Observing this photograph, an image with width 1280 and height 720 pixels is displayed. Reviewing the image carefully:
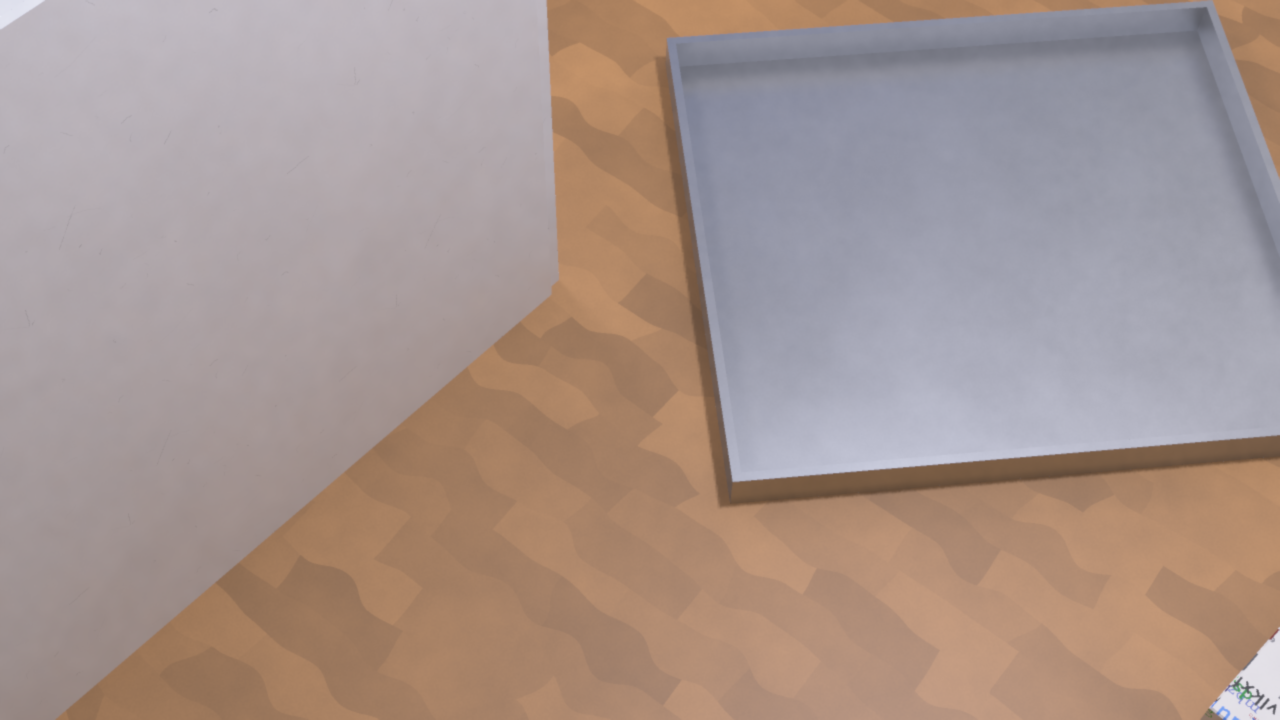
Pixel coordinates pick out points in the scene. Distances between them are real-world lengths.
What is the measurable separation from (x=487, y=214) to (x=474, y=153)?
0.046 metres

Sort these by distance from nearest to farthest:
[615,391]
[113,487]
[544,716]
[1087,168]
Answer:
[113,487] < [544,716] < [615,391] < [1087,168]

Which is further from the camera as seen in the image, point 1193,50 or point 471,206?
point 1193,50

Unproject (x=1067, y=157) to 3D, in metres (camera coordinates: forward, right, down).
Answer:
(0.925, 0.224, -0.106)

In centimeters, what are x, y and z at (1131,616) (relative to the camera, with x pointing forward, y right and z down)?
(78.9, 22.0, 11.5)

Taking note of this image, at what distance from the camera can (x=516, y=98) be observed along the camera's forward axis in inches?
29.03

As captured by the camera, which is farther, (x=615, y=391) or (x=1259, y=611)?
(x=615, y=391)

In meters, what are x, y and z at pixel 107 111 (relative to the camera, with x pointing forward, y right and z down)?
(0.552, -0.166, -0.078)

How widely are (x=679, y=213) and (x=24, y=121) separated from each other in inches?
16.95

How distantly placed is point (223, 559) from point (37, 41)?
0.328 meters

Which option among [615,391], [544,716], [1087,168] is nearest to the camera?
[544,716]

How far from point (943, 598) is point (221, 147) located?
38.2cm

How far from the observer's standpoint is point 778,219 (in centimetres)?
90.1

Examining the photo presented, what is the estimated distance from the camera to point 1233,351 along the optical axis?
2.827 ft

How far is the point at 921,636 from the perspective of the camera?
0.783m

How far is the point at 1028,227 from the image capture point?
2.954 feet

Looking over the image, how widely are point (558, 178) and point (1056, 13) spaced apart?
286 millimetres

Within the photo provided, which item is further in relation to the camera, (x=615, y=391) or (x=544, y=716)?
(x=615, y=391)

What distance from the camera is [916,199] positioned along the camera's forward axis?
909mm

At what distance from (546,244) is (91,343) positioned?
0.272 metres

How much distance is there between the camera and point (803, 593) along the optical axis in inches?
31.23

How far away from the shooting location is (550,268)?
86.8 centimetres

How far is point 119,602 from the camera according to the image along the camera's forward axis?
739 millimetres
